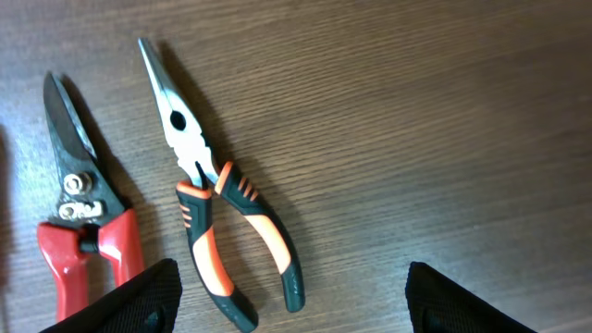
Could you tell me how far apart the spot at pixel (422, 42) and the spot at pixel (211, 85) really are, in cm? About 12.2 cm.
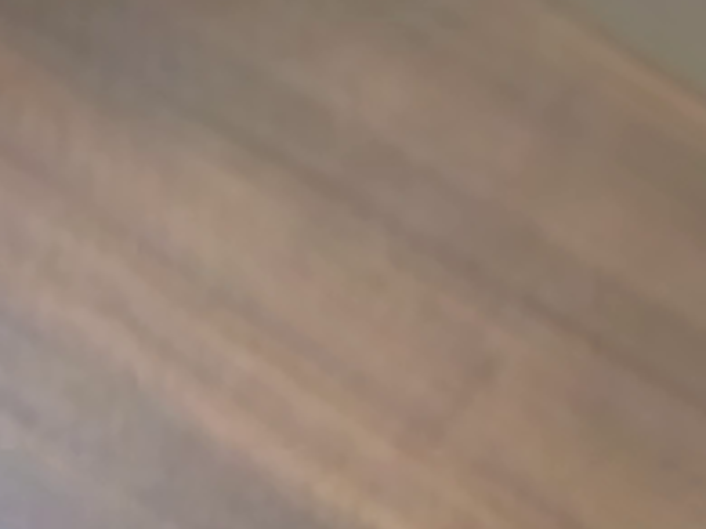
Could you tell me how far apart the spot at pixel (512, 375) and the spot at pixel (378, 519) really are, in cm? About 8.8 cm.
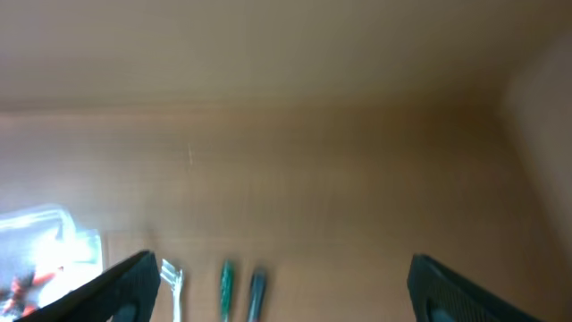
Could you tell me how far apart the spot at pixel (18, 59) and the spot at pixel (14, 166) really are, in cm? About 16.6 cm.
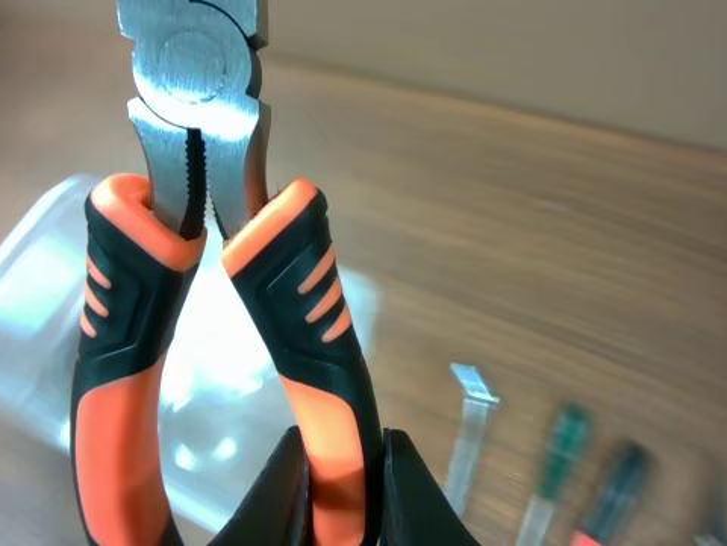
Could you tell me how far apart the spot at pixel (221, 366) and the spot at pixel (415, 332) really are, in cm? About 17.6 cm.
